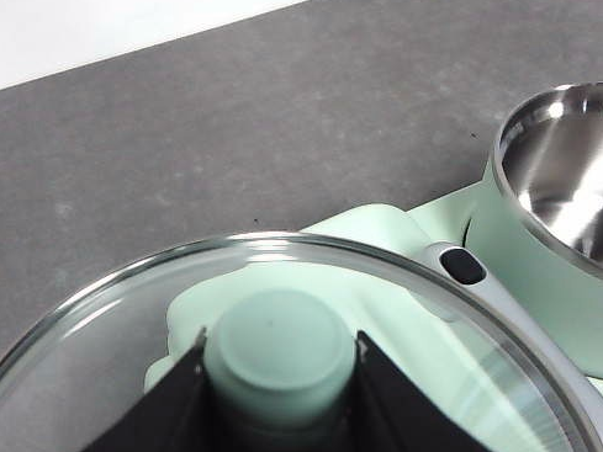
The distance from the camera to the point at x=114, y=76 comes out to 0.59 meters.
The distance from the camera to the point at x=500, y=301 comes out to 0.27 meters.
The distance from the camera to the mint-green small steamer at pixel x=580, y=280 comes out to 0.27 meters.
